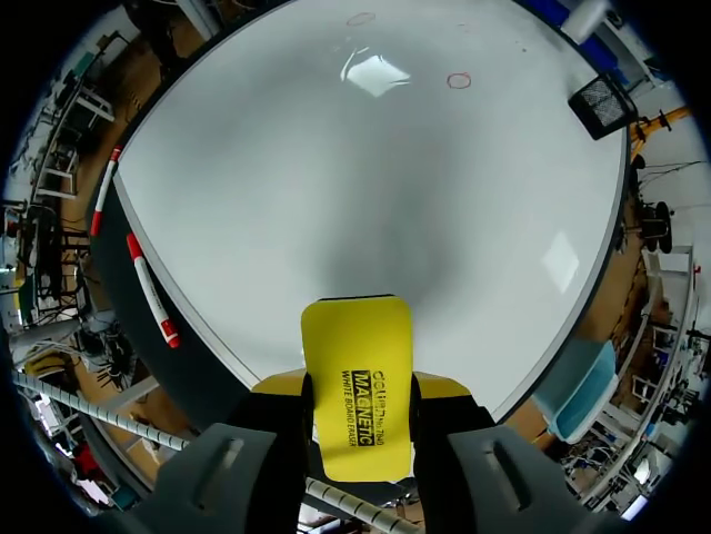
**Determine whether point column 300, row 196 or the eraser at pixel column 358, row 346 is closer to the camera.**
The eraser at pixel column 358, row 346 is closer.

**If I drew a straight line from point column 303, row 386 to the eraser at pixel column 358, row 346, how long would it be, in mm?**
The distance is about 28 millimeters.

**distance from camera to point column 326, row 369, in mm?**
90 millimeters or so.

**Give me the direct distance from point column 491, row 427 to point column 326, row 369. Answer in mm.**
Looks like 67 millimeters.

**Checking: how far is point column 300, row 196 from point column 207, row 195, in mm?**
Close to 94 millimeters.

**Which is closer to the camera if you compare point column 303, row 386 and point column 207, row 195?**
Point column 303, row 386 is the nearer one.

**what is distance of point column 494, row 264 to the camera
Answer in mm.**
About 173 millimeters.

